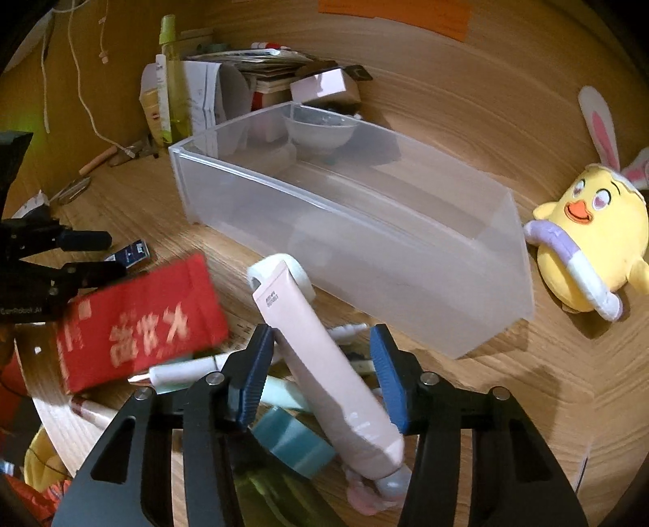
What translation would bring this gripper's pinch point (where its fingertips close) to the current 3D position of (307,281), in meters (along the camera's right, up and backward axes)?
(-0.008, 0.029, -0.014)

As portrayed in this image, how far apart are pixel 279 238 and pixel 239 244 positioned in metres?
0.05

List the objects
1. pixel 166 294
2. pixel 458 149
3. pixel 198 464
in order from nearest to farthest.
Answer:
pixel 198 464 < pixel 166 294 < pixel 458 149

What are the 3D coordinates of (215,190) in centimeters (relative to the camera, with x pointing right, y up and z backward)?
(-7.2, 5.4, -15.7)

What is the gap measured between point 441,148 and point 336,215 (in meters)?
0.27

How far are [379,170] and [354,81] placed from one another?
0.505 ft

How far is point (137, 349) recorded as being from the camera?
111 millimetres

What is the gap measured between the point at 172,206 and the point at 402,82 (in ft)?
1.05

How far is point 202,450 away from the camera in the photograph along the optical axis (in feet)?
0.15

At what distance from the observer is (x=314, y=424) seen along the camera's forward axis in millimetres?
118

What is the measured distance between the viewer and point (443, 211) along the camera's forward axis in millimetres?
238

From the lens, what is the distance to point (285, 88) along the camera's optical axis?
0.26 metres

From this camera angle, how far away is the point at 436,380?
0.07m

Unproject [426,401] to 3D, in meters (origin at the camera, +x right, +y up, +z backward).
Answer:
(0.034, -0.042, -0.066)

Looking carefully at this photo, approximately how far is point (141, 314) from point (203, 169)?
0.10m

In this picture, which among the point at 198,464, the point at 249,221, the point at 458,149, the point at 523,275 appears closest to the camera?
the point at 198,464

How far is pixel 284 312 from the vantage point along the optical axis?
119 millimetres

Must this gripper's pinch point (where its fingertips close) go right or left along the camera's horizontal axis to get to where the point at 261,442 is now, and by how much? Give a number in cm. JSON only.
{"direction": "left", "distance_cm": 2.5}

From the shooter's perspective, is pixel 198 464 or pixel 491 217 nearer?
pixel 198 464

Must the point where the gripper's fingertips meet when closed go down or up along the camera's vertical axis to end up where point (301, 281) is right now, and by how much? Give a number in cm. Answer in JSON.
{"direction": "up", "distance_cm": 3.0}

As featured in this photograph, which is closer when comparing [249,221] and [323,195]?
[249,221]

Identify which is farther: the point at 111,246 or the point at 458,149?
the point at 458,149

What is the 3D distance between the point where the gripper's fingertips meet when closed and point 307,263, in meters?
0.05

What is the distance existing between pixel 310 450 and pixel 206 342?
0.264 feet

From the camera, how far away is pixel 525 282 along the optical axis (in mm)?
106

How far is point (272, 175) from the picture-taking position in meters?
0.27

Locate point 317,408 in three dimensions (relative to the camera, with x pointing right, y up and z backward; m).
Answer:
(-0.001, -0.061, -0.098)
